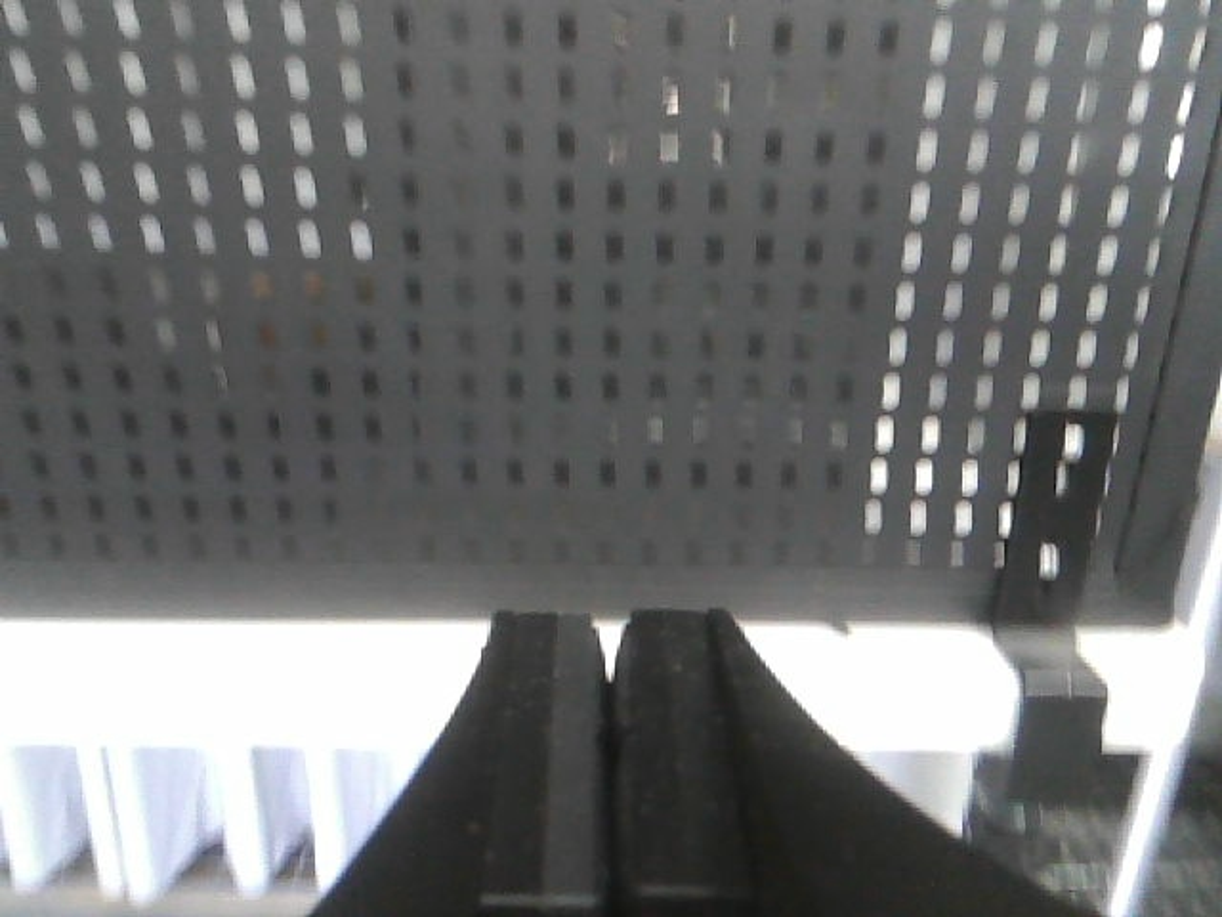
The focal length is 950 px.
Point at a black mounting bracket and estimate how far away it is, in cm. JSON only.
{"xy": [1066, 449], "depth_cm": 33.3}
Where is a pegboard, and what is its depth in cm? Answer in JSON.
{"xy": [642, 291], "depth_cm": 31.3}
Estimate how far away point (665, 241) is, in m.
0.307
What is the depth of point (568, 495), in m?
0.337
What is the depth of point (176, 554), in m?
0.343
